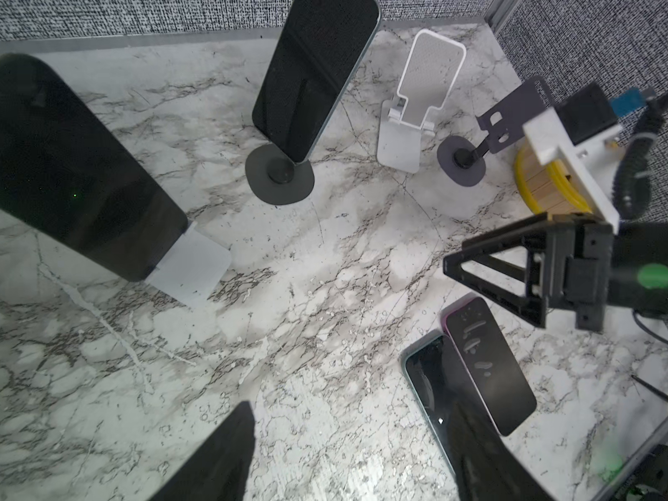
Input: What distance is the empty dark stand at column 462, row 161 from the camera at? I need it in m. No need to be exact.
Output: Roughly 0.43 m.
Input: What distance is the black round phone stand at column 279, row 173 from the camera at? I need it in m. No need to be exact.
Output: Roughly 0.35 m.
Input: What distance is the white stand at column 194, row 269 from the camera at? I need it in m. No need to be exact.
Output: Roughly 0.30 m.
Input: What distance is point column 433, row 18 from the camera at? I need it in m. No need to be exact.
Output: Roughly 0.55 m.
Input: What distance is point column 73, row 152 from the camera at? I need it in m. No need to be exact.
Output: Roughly 0.19 m.
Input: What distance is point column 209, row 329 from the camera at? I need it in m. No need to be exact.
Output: Roughly 0.29 m.
